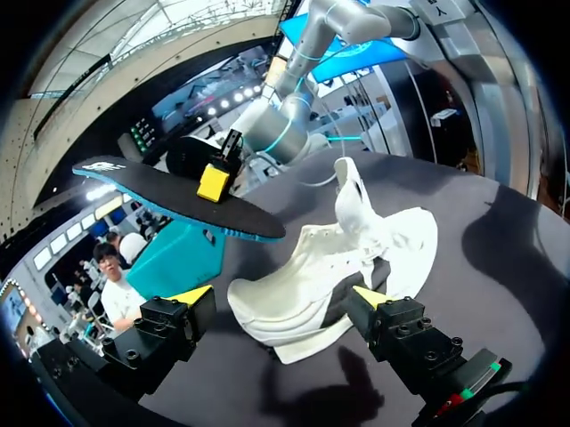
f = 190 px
1. Is the sneaker at (343,266) nearer to the camera than the insole at (177,200), or the other way round?
the insole
2. what depth is the surface at (334,114) at
Roughly is fine.
about 2.06 metres
3. what is distance between the insole at (177,200) and the sneaker at (343,266)
Roughly is fine.
about 0.15 metres
4. The surface at (415,232) — depth? Roughly is fine.
about 0.19 metres
5. Seen from the camera, which is farther off, the surface at (403,205) or the surface at (210,69)?
the surface at (210,69)
6. 3 metres — is the surface at (384,132) closer than that to the camera? (yes/no)
yes
7. Given the surface at (189,181) and the surface at (222,113), return the one farther from the camera.
the surface at (222,113)
8. Tell me the distance between the surface at (189,181) and the surface at (403,205). Roughly is fine.
about 0.37 metres
